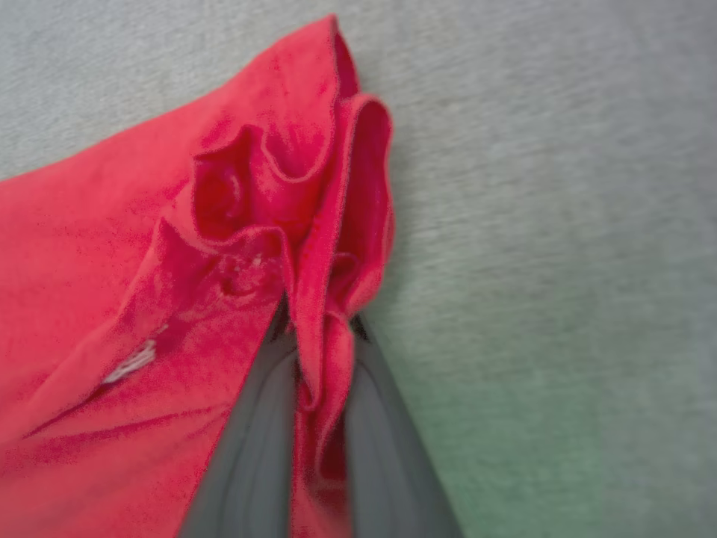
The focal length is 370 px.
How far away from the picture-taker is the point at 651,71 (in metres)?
0.098

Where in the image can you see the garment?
[25, 299]

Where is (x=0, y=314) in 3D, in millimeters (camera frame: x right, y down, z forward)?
(-133, 17, 118)

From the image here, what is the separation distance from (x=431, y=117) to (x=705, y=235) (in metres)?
0.070

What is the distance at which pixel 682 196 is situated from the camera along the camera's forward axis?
9.2cm

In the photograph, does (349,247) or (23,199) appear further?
(23,199)

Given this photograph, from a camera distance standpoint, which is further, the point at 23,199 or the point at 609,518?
the point at 23,199

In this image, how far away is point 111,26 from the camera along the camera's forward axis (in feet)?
0.444

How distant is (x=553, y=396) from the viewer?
91mm

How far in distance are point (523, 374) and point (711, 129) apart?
0.074m

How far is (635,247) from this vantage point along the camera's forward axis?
92 millimetres

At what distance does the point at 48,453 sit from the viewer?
0.106 metres

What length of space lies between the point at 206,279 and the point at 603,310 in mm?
101

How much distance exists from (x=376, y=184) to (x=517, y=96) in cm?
4.6

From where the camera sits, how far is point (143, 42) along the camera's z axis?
0.423 feet

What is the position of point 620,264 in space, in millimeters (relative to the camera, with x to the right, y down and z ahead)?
(61, -1, 92)

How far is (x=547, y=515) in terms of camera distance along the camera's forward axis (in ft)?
0.289
